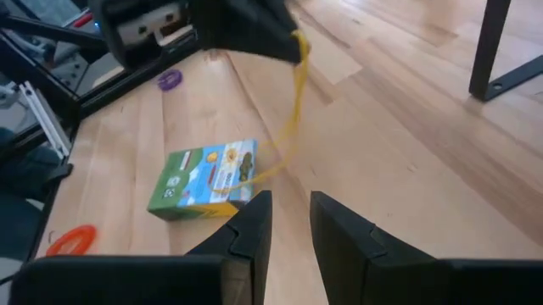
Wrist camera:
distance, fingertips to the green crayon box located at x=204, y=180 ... 178 mm
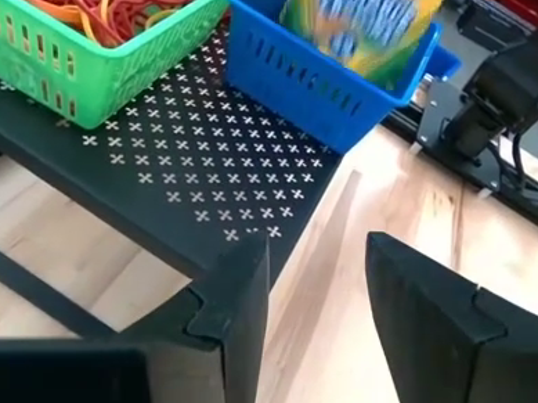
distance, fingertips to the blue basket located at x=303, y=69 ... 158 mm
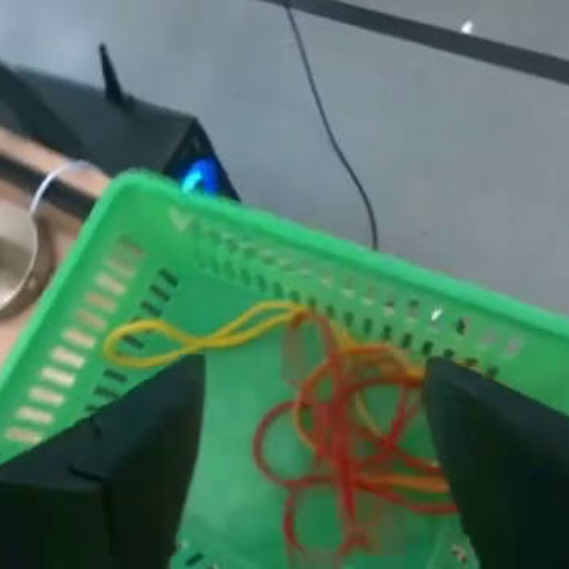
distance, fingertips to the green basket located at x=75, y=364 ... 114 mm
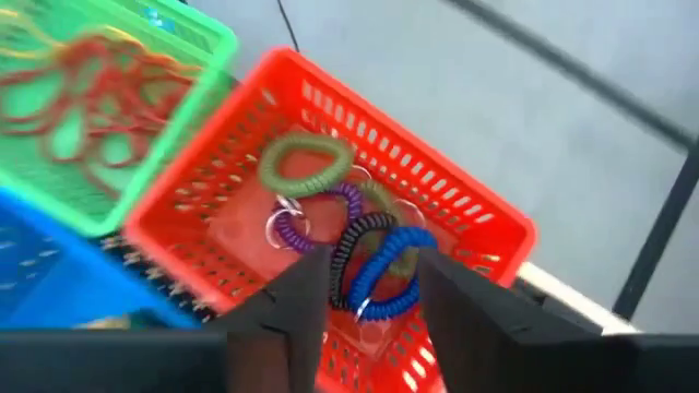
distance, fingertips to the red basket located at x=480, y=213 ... 85 mm
